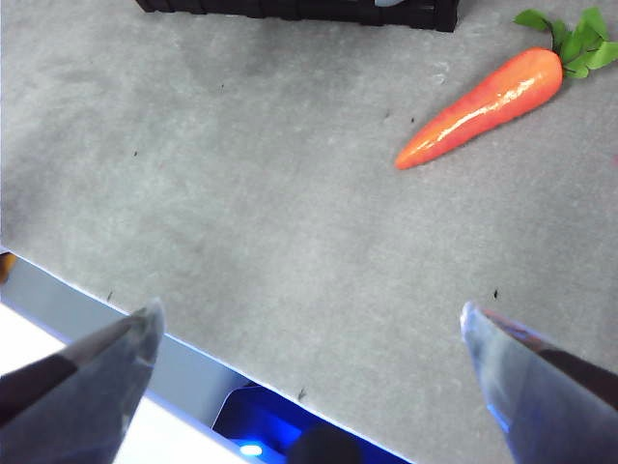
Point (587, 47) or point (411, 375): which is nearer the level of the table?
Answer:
Point (411, 375) is lower.
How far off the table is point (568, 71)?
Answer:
It's 0.7 inches up.
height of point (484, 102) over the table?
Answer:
It's 1.2 inches up.
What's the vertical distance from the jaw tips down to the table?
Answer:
The tips are 8.2 inches up.
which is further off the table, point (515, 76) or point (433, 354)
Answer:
Point (515, 76) is higher.
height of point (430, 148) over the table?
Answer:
It's 0.6 inches up.
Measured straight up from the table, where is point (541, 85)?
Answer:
It's 1.2 inches up.
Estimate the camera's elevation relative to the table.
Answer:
It's 13.2 inches up.
